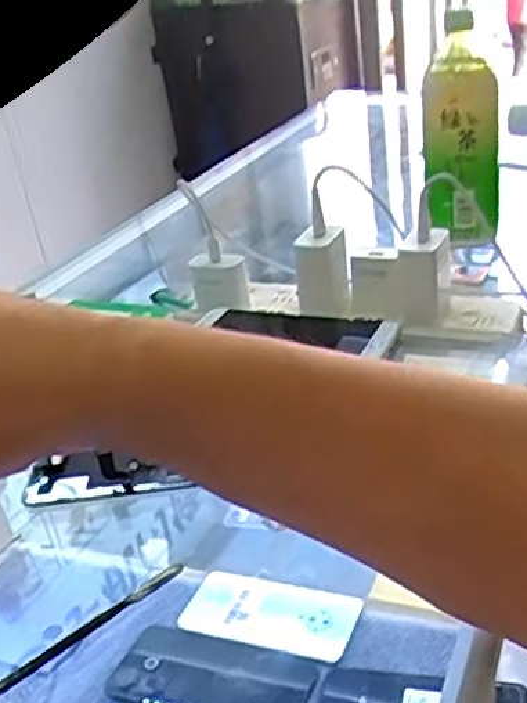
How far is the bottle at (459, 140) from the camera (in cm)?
74.7
